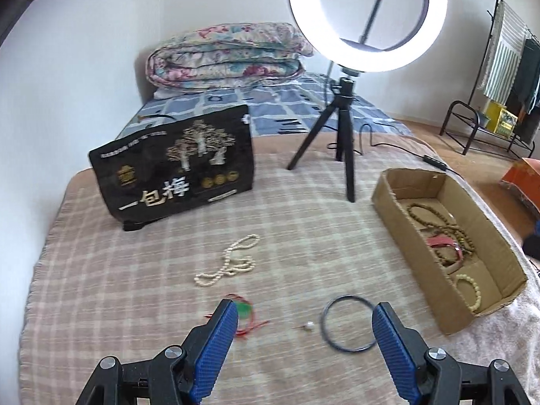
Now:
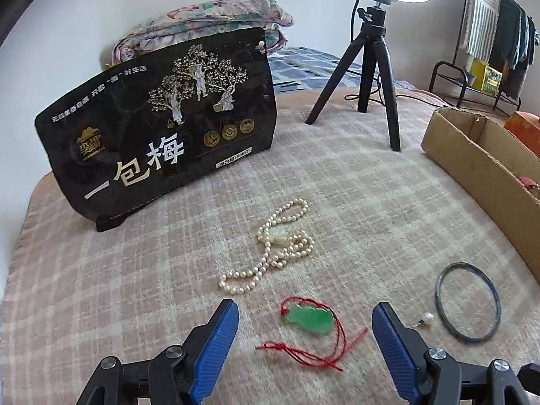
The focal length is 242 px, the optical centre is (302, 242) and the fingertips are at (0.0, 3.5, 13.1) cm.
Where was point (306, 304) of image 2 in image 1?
[238, 299]
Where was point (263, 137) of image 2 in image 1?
[244, 184]
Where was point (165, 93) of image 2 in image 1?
[178, 150]
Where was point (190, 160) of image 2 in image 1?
[192, 195]
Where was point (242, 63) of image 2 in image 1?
[232, 130]
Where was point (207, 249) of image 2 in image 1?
[192, 257]
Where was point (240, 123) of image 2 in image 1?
[228, 174]
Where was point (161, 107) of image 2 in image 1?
[175, 158]
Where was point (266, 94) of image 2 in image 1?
[248, 154]
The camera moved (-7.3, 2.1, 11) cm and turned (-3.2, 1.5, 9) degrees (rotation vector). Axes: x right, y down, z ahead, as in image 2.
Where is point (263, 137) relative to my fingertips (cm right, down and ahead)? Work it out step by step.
Match in image 1: (244, 184)
Lens distortion: too large to triangulate
Estimated depth ≈ 25.7 cm
Right of the camera ≈ -4.5 cm
Down from the camera ≈ -12.0 cm
From the fingertips = (right, down, depth) - fingertips = (-4.5, -12.0, 25.7) - (0.0, 3.5, 13.1) = (-4.5, -15.5, 12.6) cm
Would closing now pinch that exact spot? no
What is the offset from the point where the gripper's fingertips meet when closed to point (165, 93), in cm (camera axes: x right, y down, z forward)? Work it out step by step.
Match in image 1: (178, 150)
Lens distortion: too large to triangulate
Estimated depth ≈ 16.0 cm
Right of the camera ≈ -12.3 cm
Down from the camera ≈ -13.3 cm
From the fingertips = (right, down, depth) - fingertips = (-12.3, -13.3, 16.0) - (0.0, 3.5, 13.1) = (-12.3, -16.8, 2.9) cm
Would closing now pinch that exact spot? no
